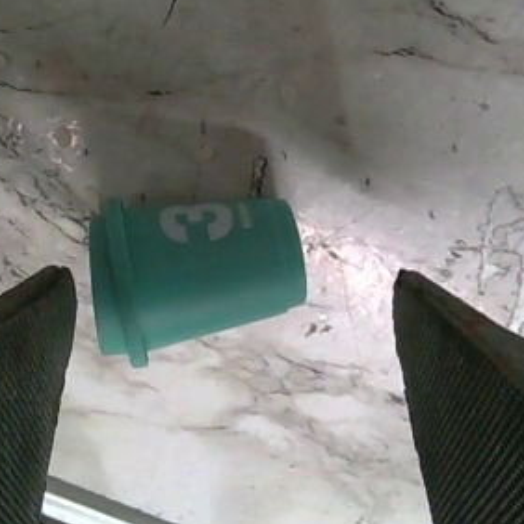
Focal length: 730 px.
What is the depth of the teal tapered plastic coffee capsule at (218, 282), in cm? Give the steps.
Real span: about 4.3 cm
Edge pixels: (93, 282), (305, 282)
Apparent span = 305 - 93 = 212 px
Distance = focal length * real span / apparent span = 730 * 4.3 / 212 = 14.8 cm
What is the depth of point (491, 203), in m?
0.169
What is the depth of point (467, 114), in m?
0.159
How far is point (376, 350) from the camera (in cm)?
18.6
